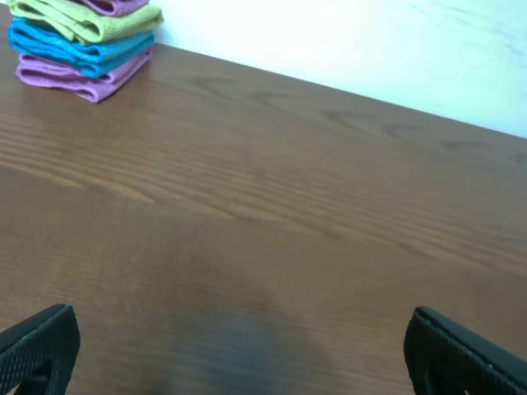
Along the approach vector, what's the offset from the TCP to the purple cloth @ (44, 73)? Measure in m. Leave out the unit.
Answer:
0.347
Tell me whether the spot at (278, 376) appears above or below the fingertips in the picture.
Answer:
below
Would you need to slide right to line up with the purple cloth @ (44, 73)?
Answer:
no
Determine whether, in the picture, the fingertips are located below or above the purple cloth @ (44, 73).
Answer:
below
